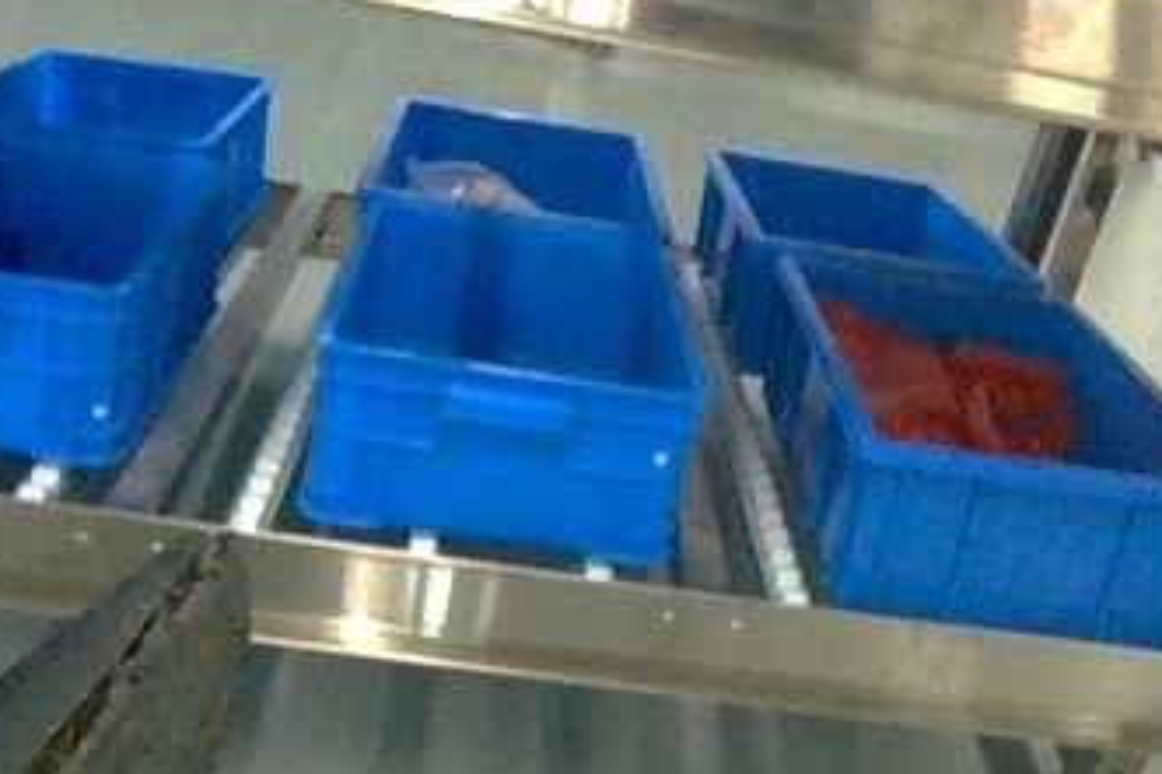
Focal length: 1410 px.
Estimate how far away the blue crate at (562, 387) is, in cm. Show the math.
Physical size ≈ 31.3 cm
Endpoints: (320, 355), (699, 406)
Apparent size = √((699 - 320)² + (406 - 355)²) = 382 px
Depth = focal length × physical size / apparent size = 1410 × 31.3 / 382 = 115.5 cm
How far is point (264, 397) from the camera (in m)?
1.45
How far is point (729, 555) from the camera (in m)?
1.29
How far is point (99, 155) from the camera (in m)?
1.51
